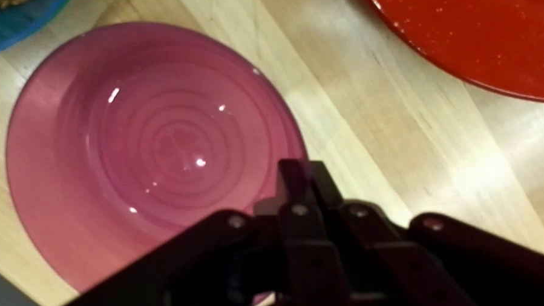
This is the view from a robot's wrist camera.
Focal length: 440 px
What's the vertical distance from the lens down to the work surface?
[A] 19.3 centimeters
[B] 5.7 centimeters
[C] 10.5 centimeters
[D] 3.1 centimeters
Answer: [A]
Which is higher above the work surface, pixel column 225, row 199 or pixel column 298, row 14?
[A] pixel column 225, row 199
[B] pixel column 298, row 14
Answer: [A]
